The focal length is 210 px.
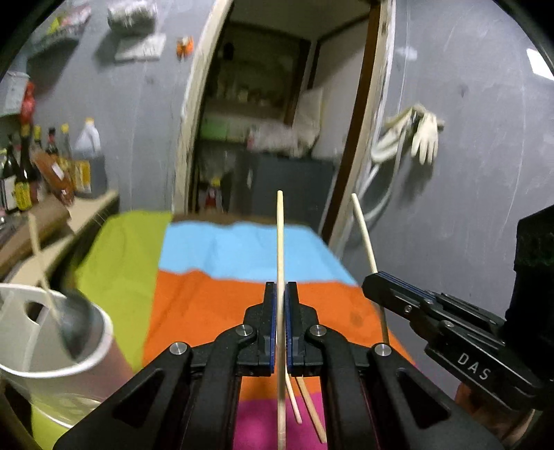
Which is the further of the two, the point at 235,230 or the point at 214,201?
the point at 214,201

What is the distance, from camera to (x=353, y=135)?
2.797 feet

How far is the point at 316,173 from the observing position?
121.2cm

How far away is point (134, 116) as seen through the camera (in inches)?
18.91

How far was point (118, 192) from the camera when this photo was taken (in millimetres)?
566

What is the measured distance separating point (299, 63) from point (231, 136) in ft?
3.232

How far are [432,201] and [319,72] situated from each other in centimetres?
148.6

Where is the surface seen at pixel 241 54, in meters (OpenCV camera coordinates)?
(-0.338, -1.632, 1.401)

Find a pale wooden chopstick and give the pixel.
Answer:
(279, 235)

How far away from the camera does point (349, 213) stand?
92.6 cm

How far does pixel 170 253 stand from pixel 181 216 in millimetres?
162

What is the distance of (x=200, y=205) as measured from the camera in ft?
5.697

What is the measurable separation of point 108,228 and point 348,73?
1516mm

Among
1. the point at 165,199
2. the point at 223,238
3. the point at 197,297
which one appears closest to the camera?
the point at 197,297

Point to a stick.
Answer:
[38,256]

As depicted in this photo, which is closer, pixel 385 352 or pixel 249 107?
pixel 385 352

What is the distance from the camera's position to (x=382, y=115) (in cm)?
74.0

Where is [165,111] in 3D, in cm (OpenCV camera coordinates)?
(-35.3, -38.4, 51.7)

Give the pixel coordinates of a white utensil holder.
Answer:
[52,339]

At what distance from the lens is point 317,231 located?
1396mm
